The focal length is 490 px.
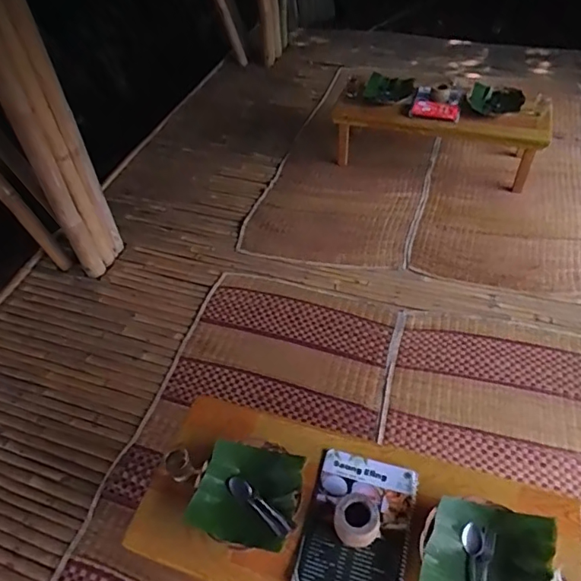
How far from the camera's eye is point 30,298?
201.9cm

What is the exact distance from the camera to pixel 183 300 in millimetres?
2012

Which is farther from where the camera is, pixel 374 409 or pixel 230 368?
pixel 230 368

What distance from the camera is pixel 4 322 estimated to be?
1.93m

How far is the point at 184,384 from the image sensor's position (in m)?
1.69

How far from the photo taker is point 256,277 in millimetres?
2039

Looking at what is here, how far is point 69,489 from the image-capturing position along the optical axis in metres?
1.48

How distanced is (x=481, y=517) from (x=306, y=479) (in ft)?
1.24

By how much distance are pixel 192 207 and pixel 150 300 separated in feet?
2.99

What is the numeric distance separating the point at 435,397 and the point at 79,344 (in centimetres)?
129.1

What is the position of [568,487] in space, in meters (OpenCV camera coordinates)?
(0.791, 0.562, 1.394)

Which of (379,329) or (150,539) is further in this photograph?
(379,329)

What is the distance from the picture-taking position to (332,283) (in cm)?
200.5

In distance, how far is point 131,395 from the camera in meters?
1.70

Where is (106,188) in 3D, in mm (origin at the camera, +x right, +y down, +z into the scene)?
(-914, -509, 2437)

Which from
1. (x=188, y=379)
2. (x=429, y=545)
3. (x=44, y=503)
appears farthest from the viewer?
(x=188, y=379)

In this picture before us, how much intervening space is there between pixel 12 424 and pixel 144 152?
5.000 feet

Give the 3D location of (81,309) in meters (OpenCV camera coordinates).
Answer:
(-0.846, 0.075, 1.985)

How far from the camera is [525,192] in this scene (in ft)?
7.48

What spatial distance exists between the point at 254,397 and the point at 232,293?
0.48m

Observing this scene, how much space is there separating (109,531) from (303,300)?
1031 millimetres

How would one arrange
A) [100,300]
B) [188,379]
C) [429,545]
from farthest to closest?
[100,300]
[188,379]
[429,545]

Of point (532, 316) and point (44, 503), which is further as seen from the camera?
point (532, 316)
